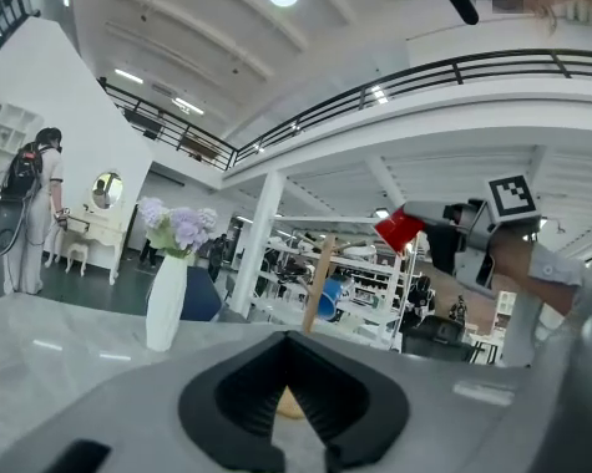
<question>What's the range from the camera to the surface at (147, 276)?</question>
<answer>2.87 meters</answer>
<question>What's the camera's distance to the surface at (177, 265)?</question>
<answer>0.34 meters</answer>
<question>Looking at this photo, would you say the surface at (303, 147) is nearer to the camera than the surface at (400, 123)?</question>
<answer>no</answer>
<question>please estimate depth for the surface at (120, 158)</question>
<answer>2.09 meters</answer>
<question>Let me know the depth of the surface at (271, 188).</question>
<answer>2.97 meters</answer>
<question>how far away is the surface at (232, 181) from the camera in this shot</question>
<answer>4.26 meters</answer>
